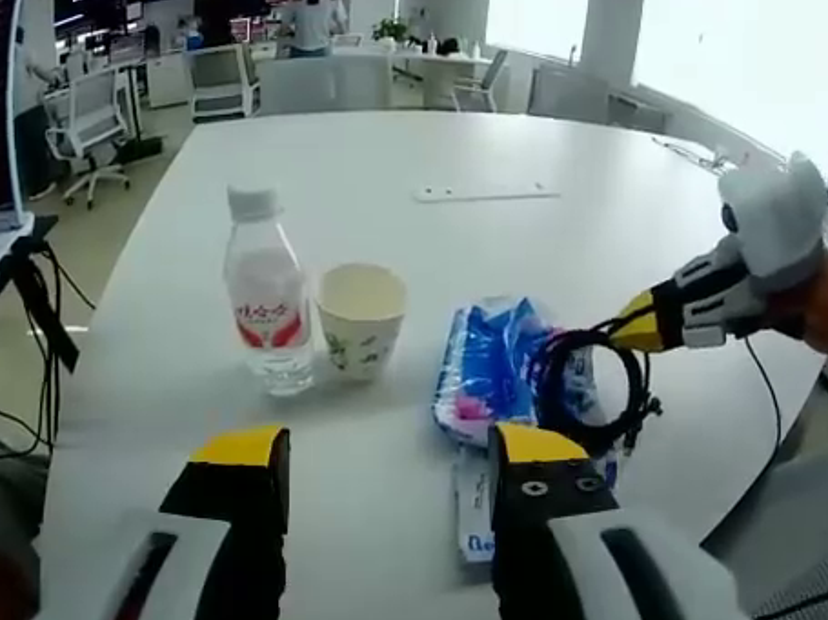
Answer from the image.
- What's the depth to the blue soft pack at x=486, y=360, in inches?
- Roughly 11.9 inches
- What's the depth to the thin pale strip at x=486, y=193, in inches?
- Roughly 25.2 inches
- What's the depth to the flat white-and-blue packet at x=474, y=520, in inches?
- Roughly 8.1 inches
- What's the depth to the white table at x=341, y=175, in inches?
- Roughly 26.2 inches
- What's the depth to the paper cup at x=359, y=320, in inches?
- Roughly 10.3 inches
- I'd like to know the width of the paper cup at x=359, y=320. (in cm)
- Roughly 6.2 centimeters
